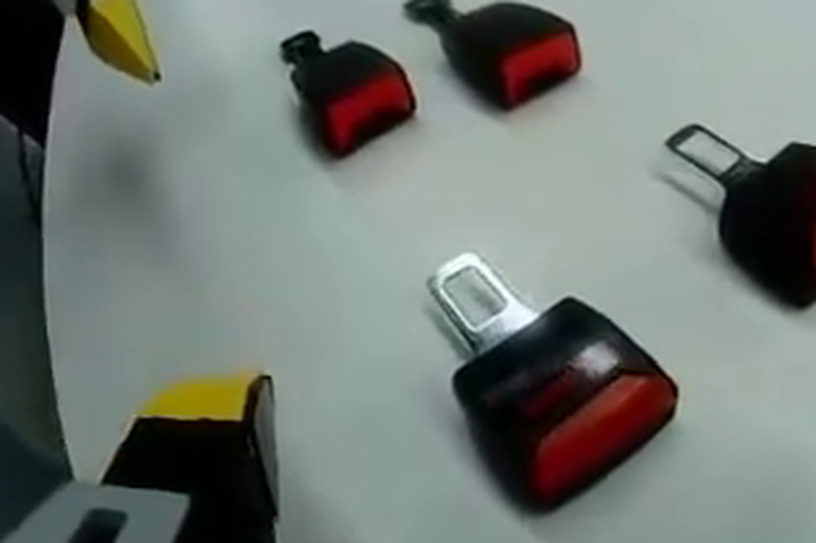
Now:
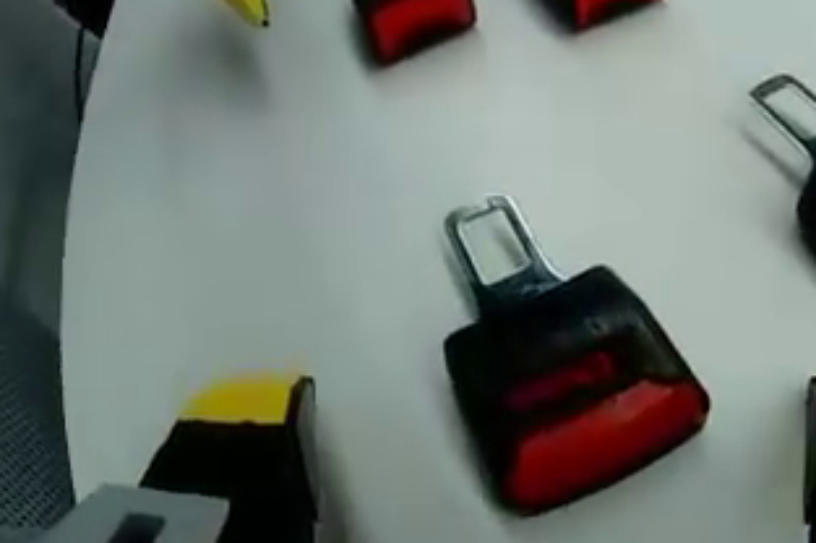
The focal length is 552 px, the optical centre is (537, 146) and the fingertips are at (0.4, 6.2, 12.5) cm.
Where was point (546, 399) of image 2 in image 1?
[548, 405]
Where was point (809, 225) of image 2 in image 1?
[730, 242]
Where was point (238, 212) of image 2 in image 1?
[228, 300]
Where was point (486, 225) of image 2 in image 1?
[463, 282]
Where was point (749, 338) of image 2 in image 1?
[695, 336]
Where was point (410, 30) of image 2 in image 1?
[360, 121]
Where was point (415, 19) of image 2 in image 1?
[364, 112]
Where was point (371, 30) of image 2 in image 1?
[325, 125]
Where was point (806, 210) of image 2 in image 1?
[726, 230]
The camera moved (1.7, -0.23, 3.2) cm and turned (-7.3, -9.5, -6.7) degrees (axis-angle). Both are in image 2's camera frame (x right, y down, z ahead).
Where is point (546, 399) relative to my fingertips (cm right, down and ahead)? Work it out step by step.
Match in image 1: (548, 405)
Lens distortion: noticeable, but triangulation still works here
With the camera's turn undone = (548, 405) rotated by (7.3, 9.5, 6.7) degrees = (612, 331)
Shift in y = 331 - 399 = -68 px
Pixels from centre = 331 - 146 = 185 px
Depth = (focal length * move down - pixels from centre * move ahead) / shift = (552 * (-0.23) - 185 * 3.2) / (-68) = (-126.96 - 592) / (-68) = -718.96 / (-68) = 10.6 cm
Right of the camera ~ 0.2 cm
Down from the camera ~ 5.3 cm
From the fingertips = (right, down, depth) - fingertips = (0.2, 5.3, 10.6) - (0.4, 6.2, 12.5) = (-0.2, -0.9, -1.9) cm
Between the fingers? yes
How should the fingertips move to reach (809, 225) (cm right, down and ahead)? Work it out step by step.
Match in image 1: (730, 242)
Lens distortion: noticeable, but triangulation still works here
With the camera's turn undone = (730, 242) rotated by (7.3, 9.5, 6.7) degrees = (826, 204)
Shift in y = 204 - 225 = -21 px
Pixels from centre = 204 - 146 = 58 px
Depth = (focal length * move down - pixels from centre * move ahead) / shift = (552 * (-0.23) - 58 * 3.2) / (-21) = (-126.96 - 185.6) / (-21) = -312.56 / (-21) = 14.9 cm
Right of the camera ~ 8.1 cm
Down from the camera ~ 2.4 cm
From the fingertips = (right, down, depth) - fingertips = (8.1, 2.4, 14.9) - (0.4, 6.2, 12.5) = (7.7, -3.8, 2.4) cm
Between the fingers? no
